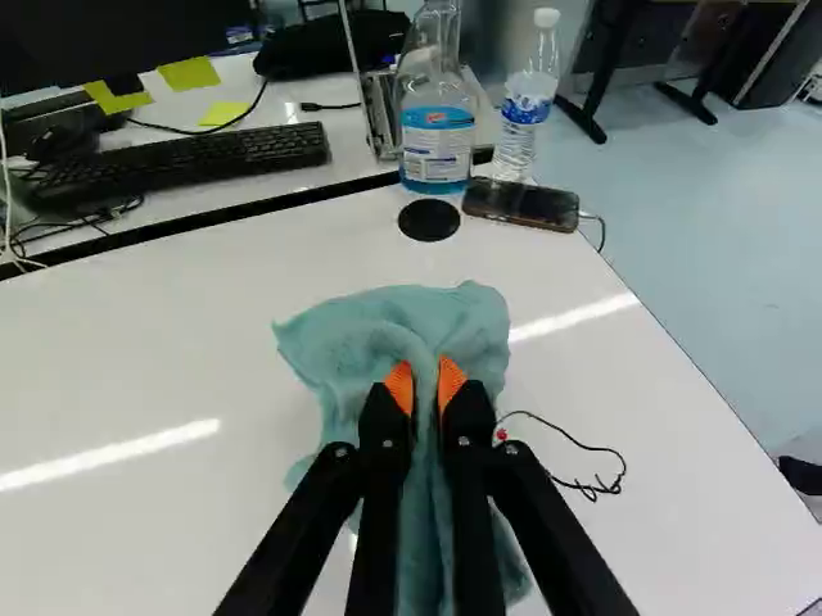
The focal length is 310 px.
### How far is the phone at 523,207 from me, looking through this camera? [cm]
Somewhere near 44.1 cm.

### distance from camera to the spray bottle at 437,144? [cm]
Maybe 40.6 cm.

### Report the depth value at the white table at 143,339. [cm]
It's 34.2 cm away.

